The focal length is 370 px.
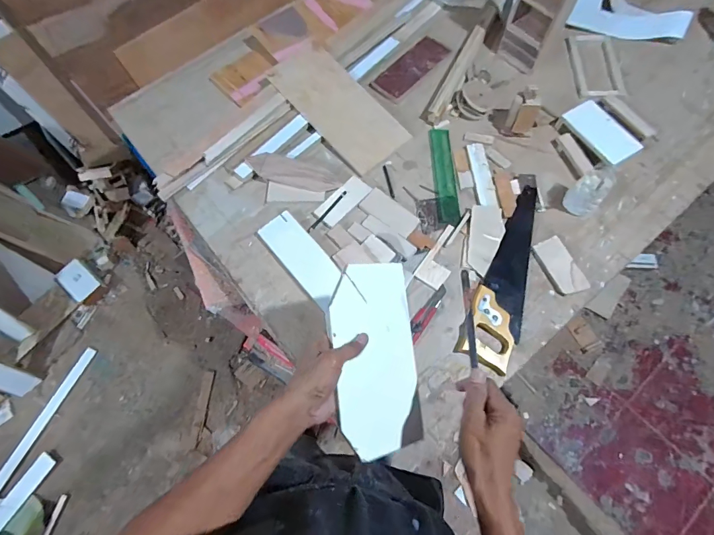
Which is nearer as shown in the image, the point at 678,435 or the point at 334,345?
the point at 334,345

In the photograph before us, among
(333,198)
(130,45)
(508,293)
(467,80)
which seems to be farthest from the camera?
(130,45)

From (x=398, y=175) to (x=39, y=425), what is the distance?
162.5cm

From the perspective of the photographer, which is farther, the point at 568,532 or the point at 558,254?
the point at 568,532

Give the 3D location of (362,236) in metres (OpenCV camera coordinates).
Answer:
(0.012, -0.066, 0.801)

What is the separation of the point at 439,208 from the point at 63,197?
151.5 cm

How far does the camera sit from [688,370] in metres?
1.236

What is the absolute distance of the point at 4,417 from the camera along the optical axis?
1.444 metres

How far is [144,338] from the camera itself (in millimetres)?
1522

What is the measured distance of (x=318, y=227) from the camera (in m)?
0.825

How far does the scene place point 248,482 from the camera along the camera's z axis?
383mm

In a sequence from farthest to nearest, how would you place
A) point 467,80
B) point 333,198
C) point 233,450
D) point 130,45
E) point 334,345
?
point 130,45, point 467,80, point 333,198, point 334,345, point 233,450

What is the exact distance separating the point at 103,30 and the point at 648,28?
160.1cm

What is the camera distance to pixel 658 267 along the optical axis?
1381 mm

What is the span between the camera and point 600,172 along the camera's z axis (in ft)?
2.531

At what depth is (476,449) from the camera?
39.5cm

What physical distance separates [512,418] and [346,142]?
28.04 inches

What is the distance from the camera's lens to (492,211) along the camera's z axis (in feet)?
2.632

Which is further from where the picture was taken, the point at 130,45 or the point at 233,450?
the point at 130,45

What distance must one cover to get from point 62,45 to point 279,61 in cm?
75.9

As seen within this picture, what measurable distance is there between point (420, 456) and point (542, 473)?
74.8 cm

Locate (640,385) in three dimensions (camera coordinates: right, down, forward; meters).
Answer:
(0.936, 0.390, 1.232)

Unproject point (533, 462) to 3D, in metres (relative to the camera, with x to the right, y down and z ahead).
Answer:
(0.566, 0.623, 1.195)
